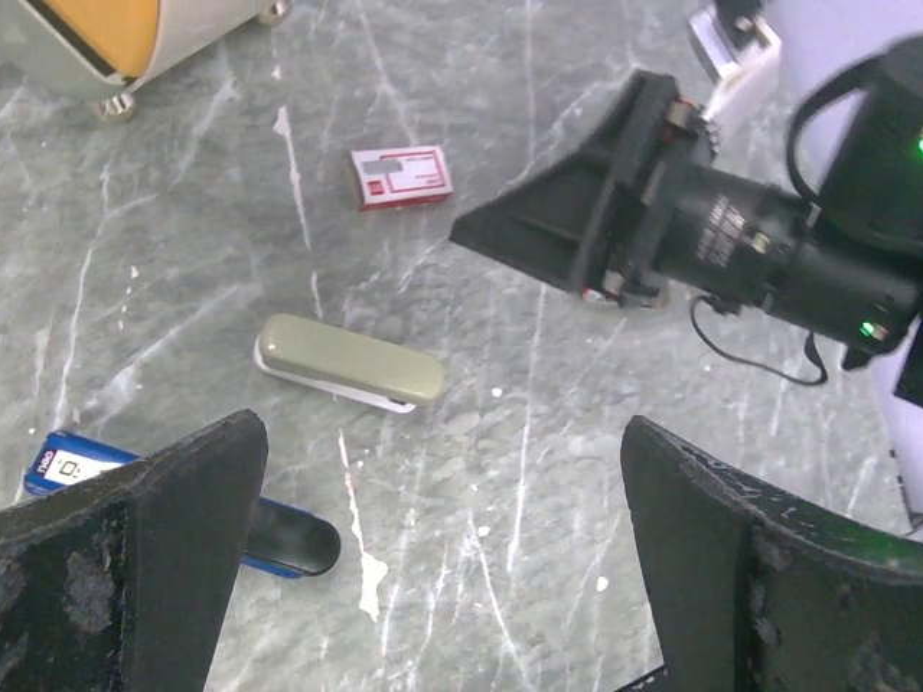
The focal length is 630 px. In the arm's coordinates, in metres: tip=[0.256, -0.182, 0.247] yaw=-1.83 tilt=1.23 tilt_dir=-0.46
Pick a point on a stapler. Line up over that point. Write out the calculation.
Stapler: pixel (312, 353)
Where the gripper would land: (243, 483)
Error right in the image ≈ 0.020 m
Error up in the image ≈ 0.068 m
Image right, in the arm's axes = (cos(yaw), sin(yaw)) = (cos(-1.83), sin(-1.83)) = (-0.256, -0.967)
Image up, in the arm's axes = (-sin(yaw), cos(yaw)) = (0.967, -0.256)
Move = error right · image right + error up · image up = 0.020 · (-0.256, -0.967) + 0.068 · (0.967, -0.256) = (0.061, -0.037) m
Goal = tip + move = (0.256, -0.182) + (0.061, -0.037) = (0.317, -0.219) m
Distance to move = √(0.061² + (-0.037)²) = 0.071 m
Lined up before moving (within 0.02 m)? 0.071 ≥ 0.02, so no
